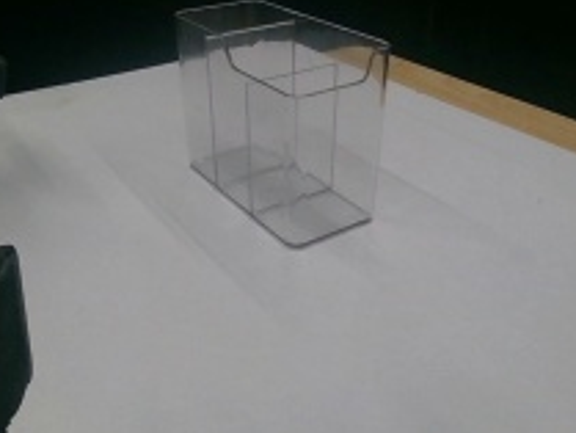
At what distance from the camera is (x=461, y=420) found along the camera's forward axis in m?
0.230

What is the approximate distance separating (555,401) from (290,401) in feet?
0.342

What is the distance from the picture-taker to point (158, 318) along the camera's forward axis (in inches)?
10.84

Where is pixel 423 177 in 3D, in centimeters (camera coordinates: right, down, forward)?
(8.7, -2.5, 39.4)

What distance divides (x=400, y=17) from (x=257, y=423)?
134.3cm

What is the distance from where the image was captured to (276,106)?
0.955 feet

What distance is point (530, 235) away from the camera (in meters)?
0.340

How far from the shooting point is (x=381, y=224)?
0.347m

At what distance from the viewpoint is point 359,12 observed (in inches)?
52.72

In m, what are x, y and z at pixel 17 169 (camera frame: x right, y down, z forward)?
(-0.182, -0.032, 0.396)

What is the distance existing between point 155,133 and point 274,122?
17.8 cm

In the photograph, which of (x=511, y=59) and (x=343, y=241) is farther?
(x=511, y=59)

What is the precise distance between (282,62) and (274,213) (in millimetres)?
97

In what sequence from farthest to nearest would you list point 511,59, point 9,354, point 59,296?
point 511,59
point 59,296
point 9,354

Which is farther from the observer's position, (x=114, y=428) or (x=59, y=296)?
(x=59, y=296)

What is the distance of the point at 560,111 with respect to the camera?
1600 mm

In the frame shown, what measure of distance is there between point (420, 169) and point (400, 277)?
120 mm

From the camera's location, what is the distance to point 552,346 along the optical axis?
266mm

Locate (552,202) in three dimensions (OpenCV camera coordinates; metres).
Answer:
(0.160, -0.008, 0.369)

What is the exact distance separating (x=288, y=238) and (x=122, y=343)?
4.21 inches

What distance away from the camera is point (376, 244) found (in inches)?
13.02

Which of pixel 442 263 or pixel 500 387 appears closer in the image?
pixel 500 387

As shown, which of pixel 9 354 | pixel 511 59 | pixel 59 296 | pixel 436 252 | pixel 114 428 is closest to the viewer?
pixel 9 354
